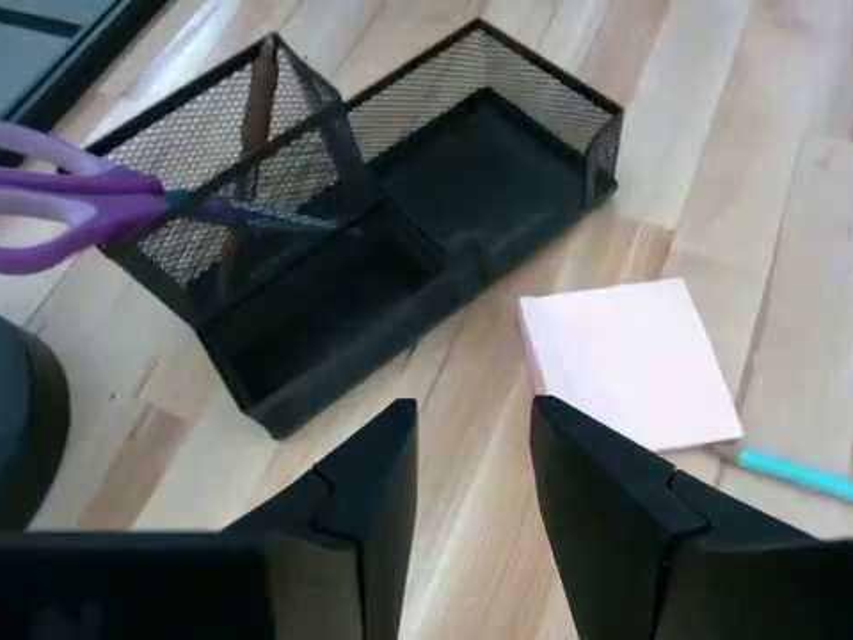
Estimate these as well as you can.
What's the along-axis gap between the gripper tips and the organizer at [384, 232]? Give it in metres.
0.179 metres
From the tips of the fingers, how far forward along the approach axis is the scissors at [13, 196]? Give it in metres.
0.085 metres
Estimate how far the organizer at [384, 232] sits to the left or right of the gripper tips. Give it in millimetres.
30 millimetres left
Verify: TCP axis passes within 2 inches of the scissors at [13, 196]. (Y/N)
N
